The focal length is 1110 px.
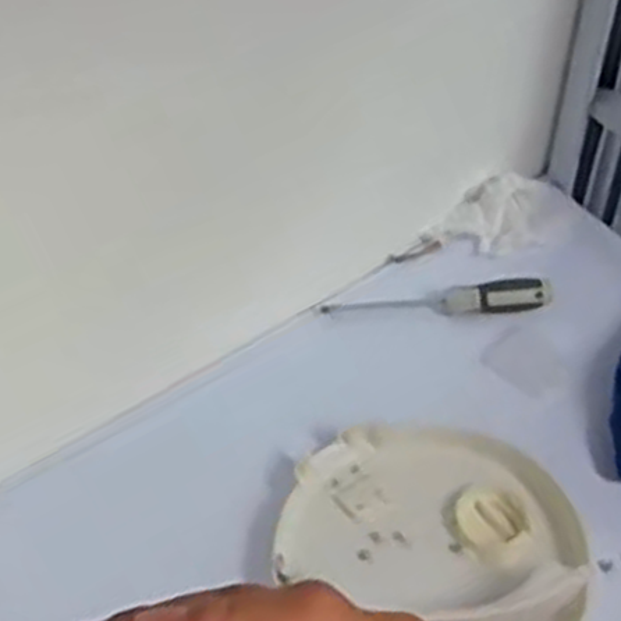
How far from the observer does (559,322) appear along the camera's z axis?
2.924 ft

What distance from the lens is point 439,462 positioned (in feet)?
2.632

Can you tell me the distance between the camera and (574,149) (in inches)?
39.51

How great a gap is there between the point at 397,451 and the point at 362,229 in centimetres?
23.4

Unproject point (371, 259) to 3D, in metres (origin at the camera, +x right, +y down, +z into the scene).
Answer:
(0.054, -0.045, 0.966)

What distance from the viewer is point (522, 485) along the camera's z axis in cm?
78.6

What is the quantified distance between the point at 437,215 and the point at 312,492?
303 millimetres

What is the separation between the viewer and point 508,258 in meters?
0.934

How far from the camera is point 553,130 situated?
3.251 feet

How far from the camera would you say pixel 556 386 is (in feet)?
2.820

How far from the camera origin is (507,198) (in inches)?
38.09

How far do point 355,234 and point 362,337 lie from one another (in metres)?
0.107

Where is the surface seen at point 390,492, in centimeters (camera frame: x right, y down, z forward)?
(5.8, 12.9, 78.7)

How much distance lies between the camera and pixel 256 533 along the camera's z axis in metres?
0.801

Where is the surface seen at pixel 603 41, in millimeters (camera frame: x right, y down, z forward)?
(251, -231, 924)

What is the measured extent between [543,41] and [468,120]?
9.2cm

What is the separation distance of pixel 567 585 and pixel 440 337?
9.96 inches
